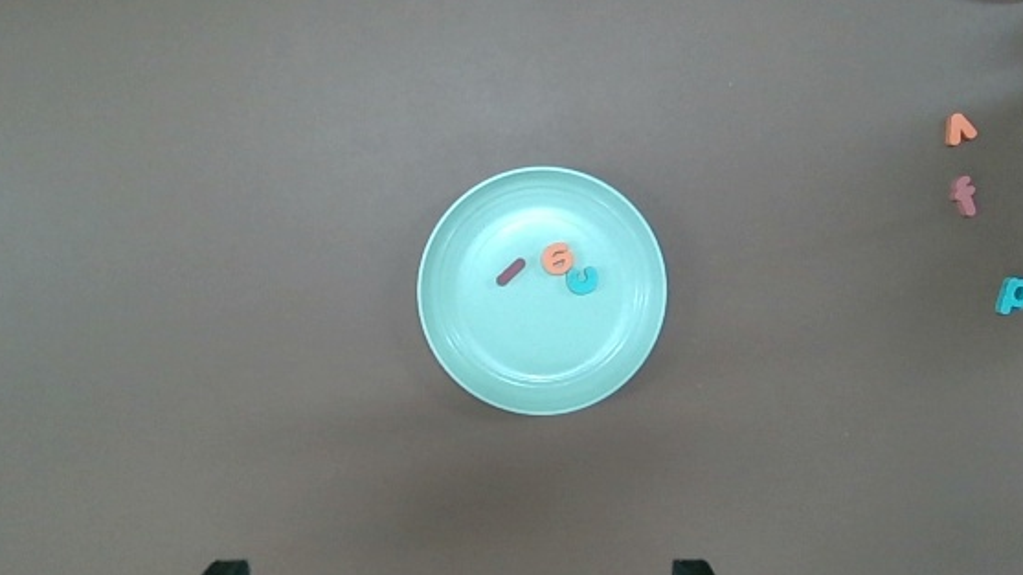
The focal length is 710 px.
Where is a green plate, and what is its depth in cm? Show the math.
Location: (533, 348)
Edge pixels: (417, 291), (665, 291)
Span in the image = 665 − 417 = 248 px
True span ≈ 19.7 cm
Distance from the camera = focal length × true span / span in the image = 710 × 19.7 / 248 = 56.4 cm
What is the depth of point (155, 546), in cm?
60.6
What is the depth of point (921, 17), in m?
0.570
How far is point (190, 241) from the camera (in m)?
0.579
